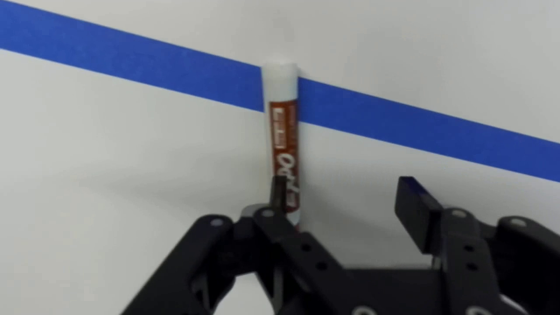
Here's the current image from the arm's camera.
1. Which has the lower depth value, the marker @ (284, 131) or the spot at pixel (442, 216)?
The spot at pixel (442, 216).
2. What's the distance from my viewpoint to the spot at pixel (354, 177)?
21 centimetres.
3. How far does the spot at pixel (472, 43) lie from the point of view of this shot?
18 centimetres.
4. Give me the range from the camera to the spot at pixel (435, 207).
13 centimetres.
5. Distance, the marker @ (284, 131) to the spot at pixel (442, 216)?
9 centimetres.
